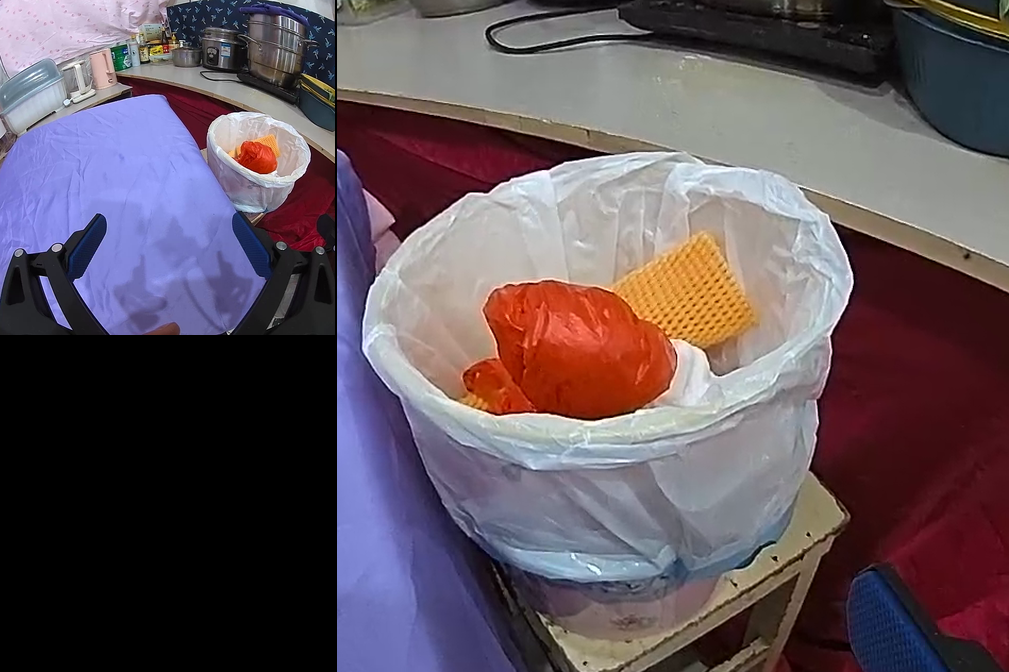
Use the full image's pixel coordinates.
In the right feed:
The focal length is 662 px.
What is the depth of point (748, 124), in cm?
45.0
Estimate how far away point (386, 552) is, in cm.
27.2
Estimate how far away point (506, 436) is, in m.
0.271
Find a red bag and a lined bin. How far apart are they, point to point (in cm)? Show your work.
Red bag: at (581, 349), depth ≈ 30.9 cm
Lined bin: at (611, 424), depth ≈ 26.6 cm
Difference across the image ≈ 3.6 cm
Depth difference = 30.9 - 26.6 = 4.3 cm
Distance = sqrt(difference across the image^2 + depth difference^2) = sqrt(3.6^2 + 4.3^2) = 5.6 cm
